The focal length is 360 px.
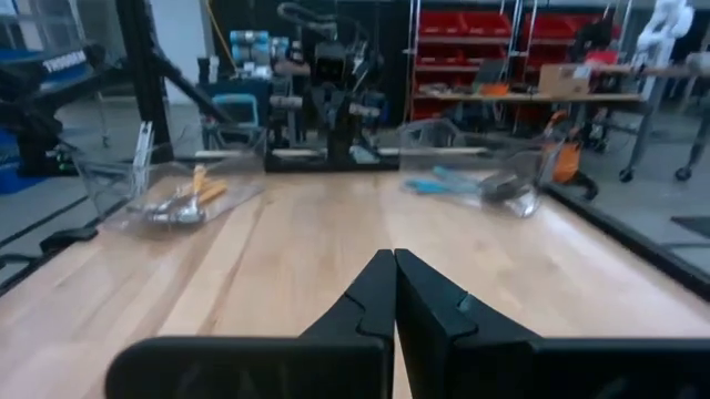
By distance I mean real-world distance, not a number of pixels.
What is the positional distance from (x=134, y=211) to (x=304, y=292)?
1.067 feet

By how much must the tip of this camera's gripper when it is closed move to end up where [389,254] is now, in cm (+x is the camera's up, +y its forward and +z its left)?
(0.4, -0.7, 0.1)

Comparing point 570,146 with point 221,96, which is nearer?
point 221,96

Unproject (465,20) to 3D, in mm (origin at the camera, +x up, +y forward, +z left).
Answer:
(2299, 4492, -1368)

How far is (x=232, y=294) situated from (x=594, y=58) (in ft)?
14.95

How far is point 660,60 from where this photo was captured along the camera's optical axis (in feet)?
10.00

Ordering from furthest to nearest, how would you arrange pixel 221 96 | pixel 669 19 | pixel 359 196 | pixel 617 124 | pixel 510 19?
pixel 510 19, pixel 617 124, pixel 669 19, pixel 221 96, pixel 359 196

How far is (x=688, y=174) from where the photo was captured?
3.42 m

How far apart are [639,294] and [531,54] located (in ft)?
16.64

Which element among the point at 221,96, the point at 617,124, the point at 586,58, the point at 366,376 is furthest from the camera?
the point at 586,58

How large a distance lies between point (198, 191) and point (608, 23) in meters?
5.39

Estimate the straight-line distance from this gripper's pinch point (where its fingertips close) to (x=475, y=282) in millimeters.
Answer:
319

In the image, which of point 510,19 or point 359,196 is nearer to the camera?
point 359,196

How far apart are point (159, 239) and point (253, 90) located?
2.34 metres

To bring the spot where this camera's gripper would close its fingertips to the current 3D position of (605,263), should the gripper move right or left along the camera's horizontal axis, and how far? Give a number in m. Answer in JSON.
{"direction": "right", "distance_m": 0.292}

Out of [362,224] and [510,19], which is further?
[510,19]

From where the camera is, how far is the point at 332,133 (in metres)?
0.73

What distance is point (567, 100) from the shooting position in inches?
122.58

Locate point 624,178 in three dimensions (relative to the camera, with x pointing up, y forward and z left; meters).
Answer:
(0.223, 3.370, -2.539)

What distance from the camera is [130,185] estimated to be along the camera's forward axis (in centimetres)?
59.8

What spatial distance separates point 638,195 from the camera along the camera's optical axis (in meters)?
3.04

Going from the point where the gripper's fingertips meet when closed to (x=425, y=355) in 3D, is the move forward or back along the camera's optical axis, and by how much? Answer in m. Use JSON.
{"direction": "back", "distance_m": 0.037}

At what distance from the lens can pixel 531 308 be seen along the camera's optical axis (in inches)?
13.92

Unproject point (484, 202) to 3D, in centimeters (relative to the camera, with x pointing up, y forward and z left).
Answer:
(0.0, 59.3, -21.1)

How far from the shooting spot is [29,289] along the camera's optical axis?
37.7 centimetres

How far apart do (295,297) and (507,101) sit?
315.0 cm

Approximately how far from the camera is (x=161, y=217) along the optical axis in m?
0.52
